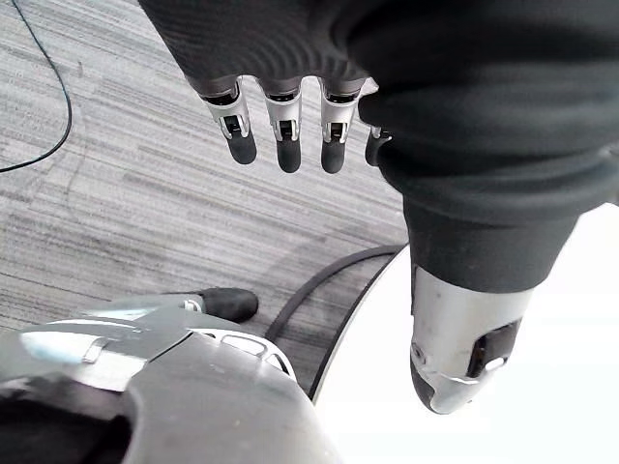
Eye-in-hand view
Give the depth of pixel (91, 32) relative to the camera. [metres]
0.608 m
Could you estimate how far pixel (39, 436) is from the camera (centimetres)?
9.7 cm
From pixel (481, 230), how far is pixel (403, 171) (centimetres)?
2.0 cm
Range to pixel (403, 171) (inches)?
2.5 in
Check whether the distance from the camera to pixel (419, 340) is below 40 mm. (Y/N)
N
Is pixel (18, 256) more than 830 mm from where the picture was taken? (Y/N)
N
